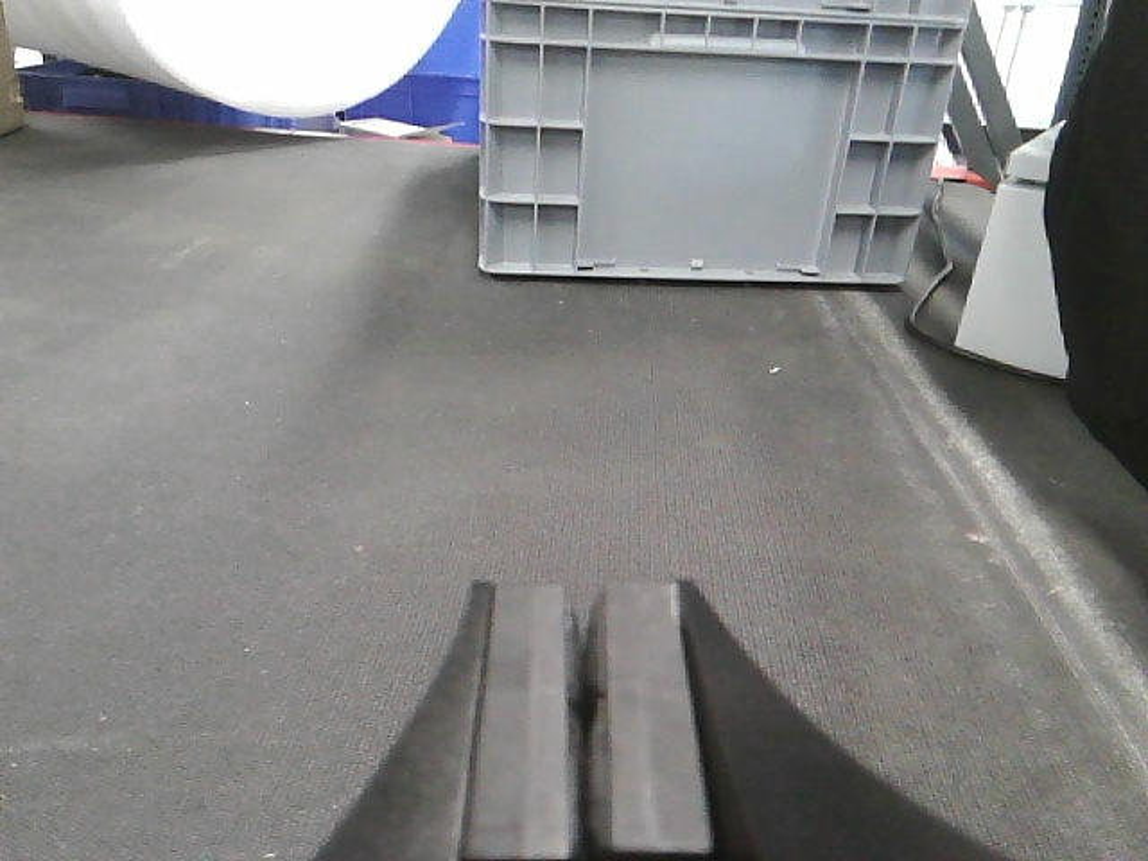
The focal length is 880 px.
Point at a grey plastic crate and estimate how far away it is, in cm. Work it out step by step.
Location: (747, 142)
Endpoints: (483, 134), (935, 142)
Apparent size = sqrt((935 - 483)**2 + (142 - 134)**2) = 452 px
True size ~ 37.8 cm
Distance = focal length * true size / apparent size = 880 * 37.8 / 452 = 73.6 cm
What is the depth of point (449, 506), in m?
0.46
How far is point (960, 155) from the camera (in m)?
1.37
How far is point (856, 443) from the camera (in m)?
0.55
